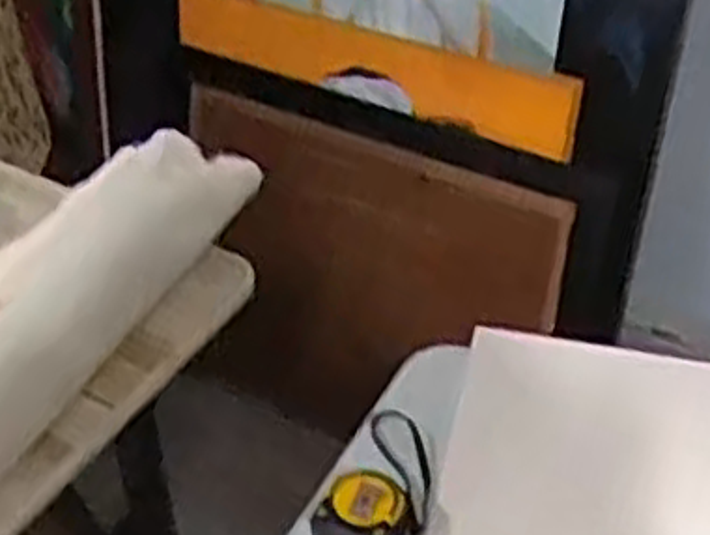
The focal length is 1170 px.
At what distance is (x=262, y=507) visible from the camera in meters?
1.805

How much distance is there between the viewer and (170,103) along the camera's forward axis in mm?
1860

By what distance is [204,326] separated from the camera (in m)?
1.003

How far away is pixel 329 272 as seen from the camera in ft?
5.915

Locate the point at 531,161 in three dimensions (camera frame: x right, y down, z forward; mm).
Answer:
(235, -141, 1558)

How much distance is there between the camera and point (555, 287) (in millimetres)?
1636

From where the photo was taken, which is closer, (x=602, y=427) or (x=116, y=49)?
(x=602, y=427)

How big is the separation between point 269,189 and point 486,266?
0.360 m

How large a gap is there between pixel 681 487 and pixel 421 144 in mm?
758

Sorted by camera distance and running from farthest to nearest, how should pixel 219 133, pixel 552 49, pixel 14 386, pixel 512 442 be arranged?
pixel 219 133 → pixel 552 49 → pixel 512 442 → pixel 14 386

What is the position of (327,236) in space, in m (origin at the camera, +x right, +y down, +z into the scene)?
(-0.041, -0.047, 1.767)

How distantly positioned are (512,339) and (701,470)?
20.2 centimetres

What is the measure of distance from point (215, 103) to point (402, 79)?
31.0 cm

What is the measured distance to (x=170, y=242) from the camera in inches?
37.93

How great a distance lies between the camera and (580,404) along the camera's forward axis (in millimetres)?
1041

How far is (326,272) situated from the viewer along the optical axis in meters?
1.809

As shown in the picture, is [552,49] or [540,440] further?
[552,49]

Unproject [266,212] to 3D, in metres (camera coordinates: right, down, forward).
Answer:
(-0.136, -0.084, 1.790)

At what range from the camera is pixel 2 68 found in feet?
4.629

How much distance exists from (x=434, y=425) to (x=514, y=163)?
638 mm

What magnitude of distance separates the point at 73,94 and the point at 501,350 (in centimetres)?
129.6

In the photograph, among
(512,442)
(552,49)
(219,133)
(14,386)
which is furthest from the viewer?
(219,133)
